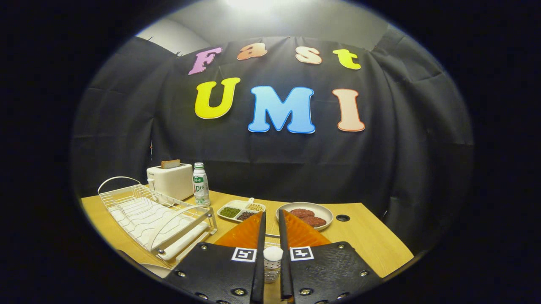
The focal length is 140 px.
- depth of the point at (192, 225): 0.233 m
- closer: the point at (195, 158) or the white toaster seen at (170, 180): the white toaster seen at (170, 180)
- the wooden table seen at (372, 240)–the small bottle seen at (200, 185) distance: 0.614 m
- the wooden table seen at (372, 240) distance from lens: 0.247 m
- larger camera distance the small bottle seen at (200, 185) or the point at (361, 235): the small bottle seen at (200, 185)
